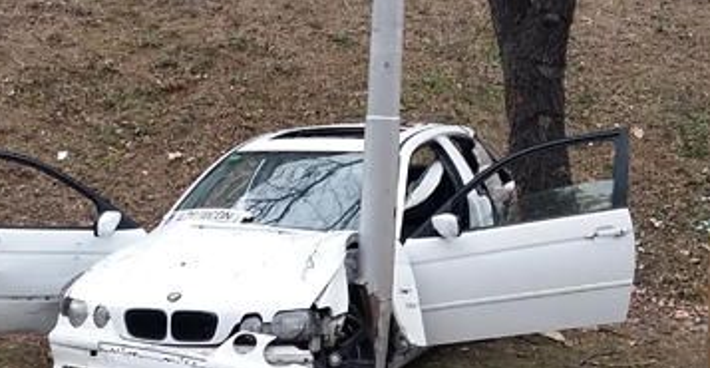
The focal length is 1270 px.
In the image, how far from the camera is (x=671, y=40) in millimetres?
14985

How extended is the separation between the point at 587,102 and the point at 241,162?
243 inches

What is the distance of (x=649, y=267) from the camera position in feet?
37.9

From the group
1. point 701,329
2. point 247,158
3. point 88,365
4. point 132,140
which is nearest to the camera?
point 88,365

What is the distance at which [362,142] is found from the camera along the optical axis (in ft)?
28.1

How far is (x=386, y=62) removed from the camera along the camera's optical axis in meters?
7.54

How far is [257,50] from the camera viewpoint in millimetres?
14009

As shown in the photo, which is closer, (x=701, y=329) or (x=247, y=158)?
(x=247, y=158)

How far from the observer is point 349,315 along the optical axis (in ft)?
24.2

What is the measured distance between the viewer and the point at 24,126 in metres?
12.6

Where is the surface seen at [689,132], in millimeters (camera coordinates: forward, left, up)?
(13369, -3556, 550)

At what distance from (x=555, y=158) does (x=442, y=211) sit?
2.59 m

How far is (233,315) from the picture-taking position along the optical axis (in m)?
6.75

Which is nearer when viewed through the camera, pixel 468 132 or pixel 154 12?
pixel 468 132

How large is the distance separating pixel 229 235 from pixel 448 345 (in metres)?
1.66

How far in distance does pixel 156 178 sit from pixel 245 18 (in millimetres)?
3000

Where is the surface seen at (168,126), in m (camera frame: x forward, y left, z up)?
(12.84, 1.89, 0.58)

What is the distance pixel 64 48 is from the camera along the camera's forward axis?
13.7 metres

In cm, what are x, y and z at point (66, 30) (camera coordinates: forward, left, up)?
(1397, 316, 168)

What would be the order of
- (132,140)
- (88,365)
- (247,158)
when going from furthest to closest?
(132,140) → (247,158) → (88,365)

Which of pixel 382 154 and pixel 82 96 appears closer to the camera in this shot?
pixel 382 154

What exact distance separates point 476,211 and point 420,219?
1.39 ft

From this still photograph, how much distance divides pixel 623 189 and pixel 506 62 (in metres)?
2.85
